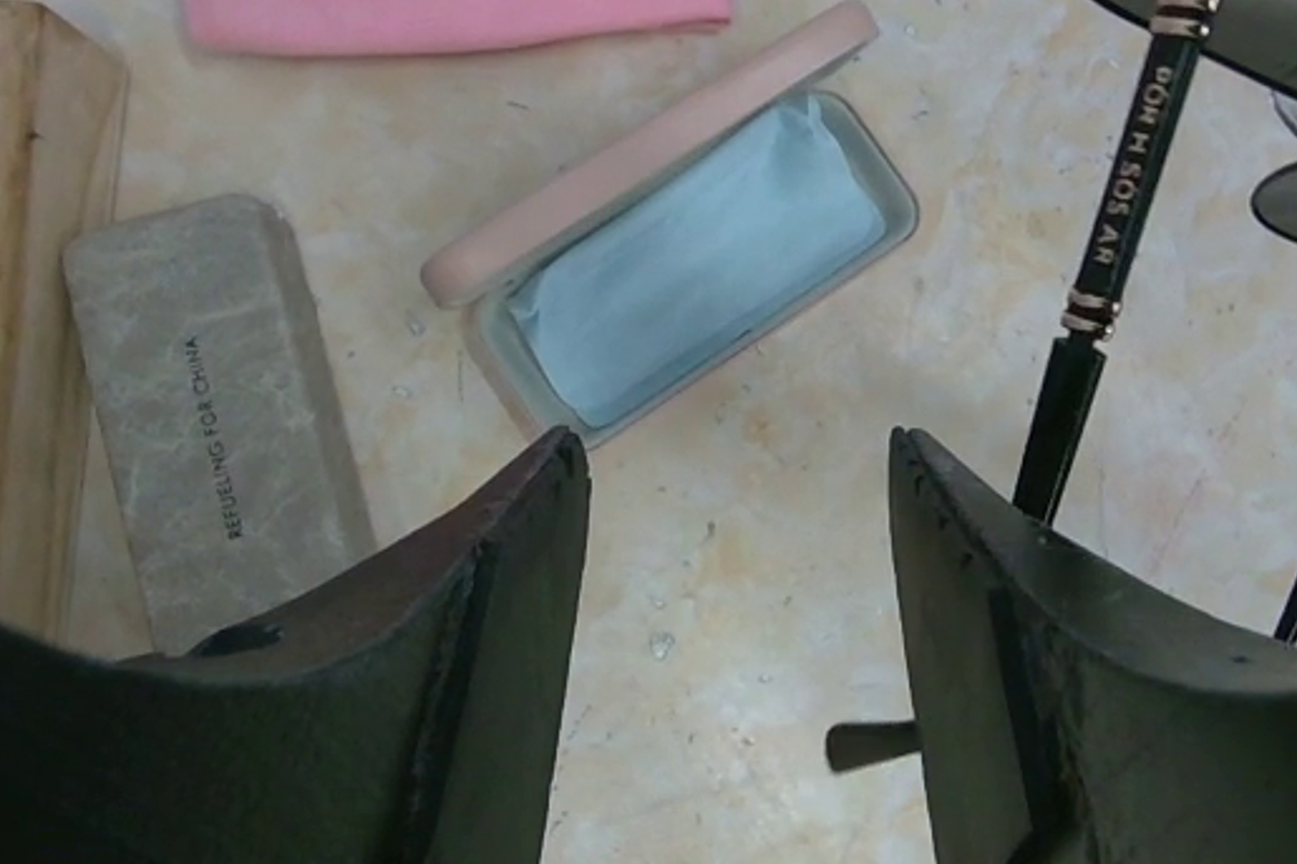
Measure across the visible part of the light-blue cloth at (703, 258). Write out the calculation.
Real size ~ 13.4 cm
Edges: (543, 369), (844, 162)
Apparent size = sqrt((844 - 543)**2 + (369 - 162)**2) = 365 px
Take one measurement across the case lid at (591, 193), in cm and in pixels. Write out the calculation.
Real size ~ 15.8 cm
Edges: (430, 294), (872, 18)
Apparent size = sqrt((872 - 430)**2 + (294 - 18)**2) = 521 px
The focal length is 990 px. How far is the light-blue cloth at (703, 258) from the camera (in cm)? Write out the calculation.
Depth = focal length * real size / apparent size = 990 * 13.4 / 365 = 36.3 cm
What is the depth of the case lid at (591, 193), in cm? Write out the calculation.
Depth = focal length * real size / apparent size = 990 * 15.8 / 521 = 30.0 cm
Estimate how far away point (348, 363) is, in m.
0.35
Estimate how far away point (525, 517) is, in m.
0.11
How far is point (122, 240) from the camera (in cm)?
32.1
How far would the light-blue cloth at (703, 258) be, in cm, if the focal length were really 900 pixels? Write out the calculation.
Depth = focal length * real size / apparent size = 900 * 13.4 / 365 = 33.0 cm
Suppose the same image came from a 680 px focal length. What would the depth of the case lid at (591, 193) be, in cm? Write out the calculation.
Depth = focal length * real size / apparent size = 680 * 15.8 / 521 = 20.6 cm
